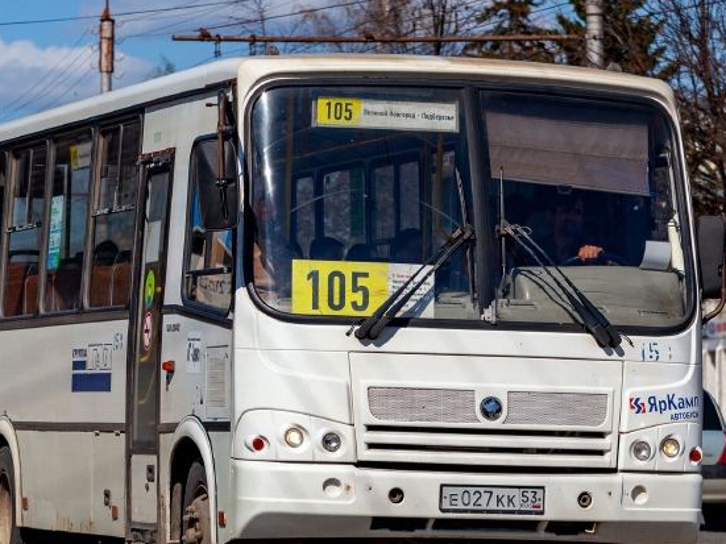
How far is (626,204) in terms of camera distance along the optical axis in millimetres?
13071

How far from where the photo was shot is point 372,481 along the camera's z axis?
12.3 metres

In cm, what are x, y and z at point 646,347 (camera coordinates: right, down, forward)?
(157, 42, 1285)

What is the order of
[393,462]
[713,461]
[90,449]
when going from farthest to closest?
[713,461], [90,449], [393,462]

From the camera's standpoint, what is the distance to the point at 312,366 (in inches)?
484

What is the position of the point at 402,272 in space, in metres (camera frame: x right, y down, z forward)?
(0.21, 0.00, 12.53)

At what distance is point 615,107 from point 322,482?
287 cm

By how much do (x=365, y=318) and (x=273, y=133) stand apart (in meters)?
1.16

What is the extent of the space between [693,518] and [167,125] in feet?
12.9

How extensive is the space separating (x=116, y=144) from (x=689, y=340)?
410 centimetres

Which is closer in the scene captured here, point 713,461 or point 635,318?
point 635,318

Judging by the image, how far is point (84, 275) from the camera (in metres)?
15.2

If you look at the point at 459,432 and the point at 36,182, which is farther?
the point at 36,182

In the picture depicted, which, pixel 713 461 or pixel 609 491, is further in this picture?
pixel 713 461

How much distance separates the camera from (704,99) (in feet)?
127

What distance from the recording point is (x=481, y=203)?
12700 mm

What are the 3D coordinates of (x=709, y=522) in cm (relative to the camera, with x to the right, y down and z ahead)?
(371, 268, 2482)

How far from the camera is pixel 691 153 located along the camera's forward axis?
37.7 meters

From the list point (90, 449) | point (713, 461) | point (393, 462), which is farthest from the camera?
point (713, 461)

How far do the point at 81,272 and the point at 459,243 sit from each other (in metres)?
3.59

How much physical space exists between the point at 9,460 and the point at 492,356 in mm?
5196

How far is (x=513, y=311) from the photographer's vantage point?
497 inches

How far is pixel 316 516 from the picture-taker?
12.2 m
